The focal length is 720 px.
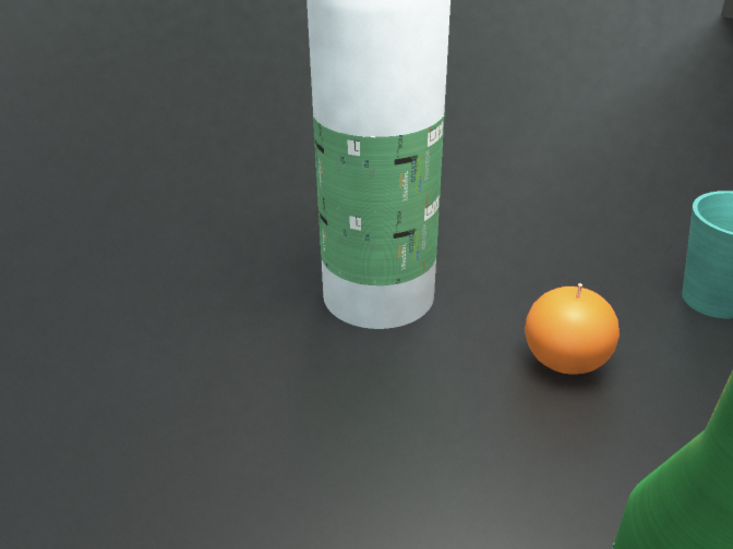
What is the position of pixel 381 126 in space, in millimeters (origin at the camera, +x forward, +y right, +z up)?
(447, 9, 91)

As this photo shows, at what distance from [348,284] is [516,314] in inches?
5.19

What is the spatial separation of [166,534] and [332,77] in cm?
28.3

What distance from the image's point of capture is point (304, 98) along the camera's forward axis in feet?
3.01

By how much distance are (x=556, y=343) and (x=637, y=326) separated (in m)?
0.10

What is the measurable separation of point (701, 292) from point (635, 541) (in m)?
0.36

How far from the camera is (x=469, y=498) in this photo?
0.41 meters

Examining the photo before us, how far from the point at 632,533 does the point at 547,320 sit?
246 mm

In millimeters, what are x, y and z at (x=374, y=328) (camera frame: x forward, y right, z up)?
(540, 6, -40)

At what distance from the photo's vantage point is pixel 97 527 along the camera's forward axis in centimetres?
39.8

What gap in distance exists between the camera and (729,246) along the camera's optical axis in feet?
1.66

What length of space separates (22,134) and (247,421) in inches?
22.37

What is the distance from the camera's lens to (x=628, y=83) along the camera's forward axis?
0.94m

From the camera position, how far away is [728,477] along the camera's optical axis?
0.21m

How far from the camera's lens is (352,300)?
0.53 metres

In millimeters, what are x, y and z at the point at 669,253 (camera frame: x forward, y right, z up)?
(619, 254, 18)

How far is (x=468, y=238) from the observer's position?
2.106 ft

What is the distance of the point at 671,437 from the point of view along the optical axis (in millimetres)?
453
